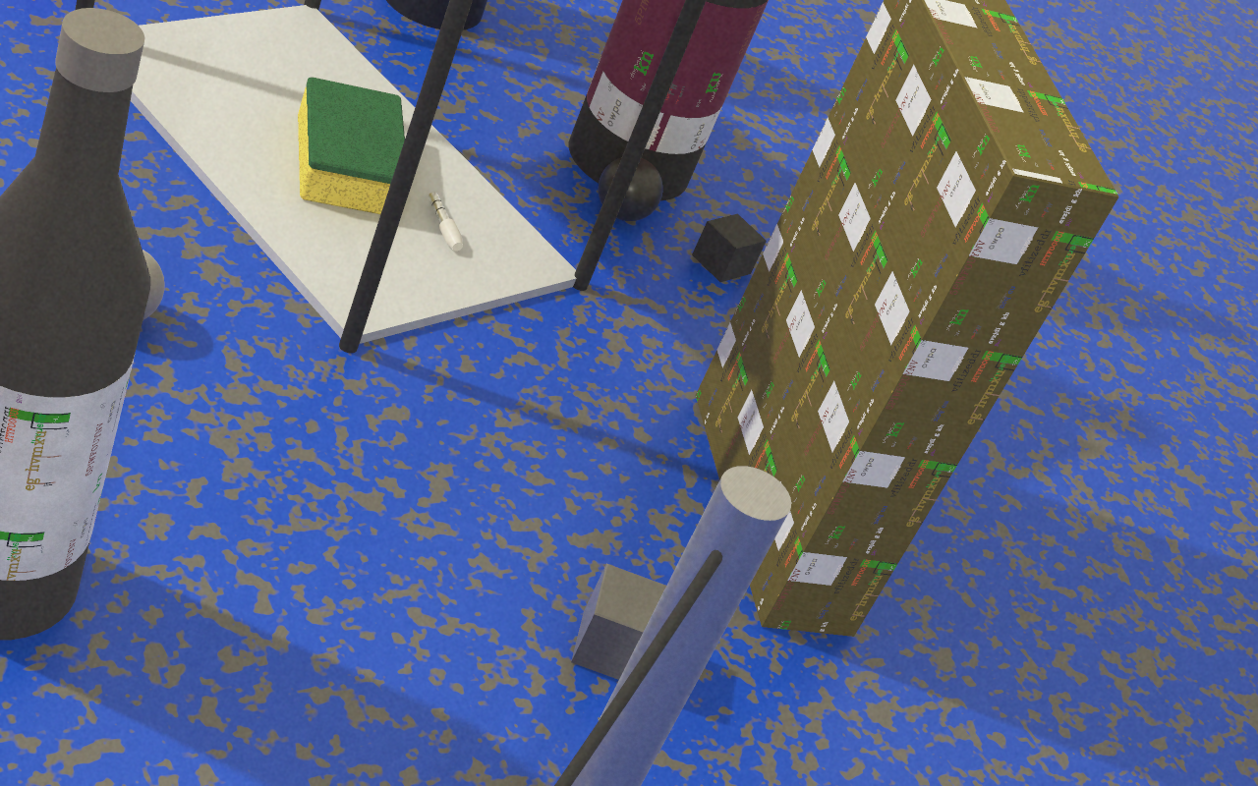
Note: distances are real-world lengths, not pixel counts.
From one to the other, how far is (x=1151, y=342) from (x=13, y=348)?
895 millimetres

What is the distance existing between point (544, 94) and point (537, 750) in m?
0.594

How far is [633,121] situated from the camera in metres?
1.306

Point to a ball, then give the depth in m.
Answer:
(639, 191), 1.288 m

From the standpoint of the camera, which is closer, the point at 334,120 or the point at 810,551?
the point at 810,551

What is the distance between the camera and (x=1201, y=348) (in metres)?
1.447

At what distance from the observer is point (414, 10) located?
1414 millimetres

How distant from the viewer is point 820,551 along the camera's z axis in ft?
3.384

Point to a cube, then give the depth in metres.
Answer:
(728, 248), 1.287 metres

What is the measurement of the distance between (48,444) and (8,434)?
0.65 inches

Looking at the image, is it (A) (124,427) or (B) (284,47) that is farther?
(B) (284,47)

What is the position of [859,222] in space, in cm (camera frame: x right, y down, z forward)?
(11.9, -8.8, 102.1)

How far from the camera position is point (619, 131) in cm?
131.4

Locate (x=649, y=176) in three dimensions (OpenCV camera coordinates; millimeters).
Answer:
(13, -141, 1292)

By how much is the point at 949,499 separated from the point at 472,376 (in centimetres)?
30.2

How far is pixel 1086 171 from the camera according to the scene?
907mm

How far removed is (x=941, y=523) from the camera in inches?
46.73

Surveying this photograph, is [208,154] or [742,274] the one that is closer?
[208,154]

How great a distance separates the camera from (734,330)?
115.5cm
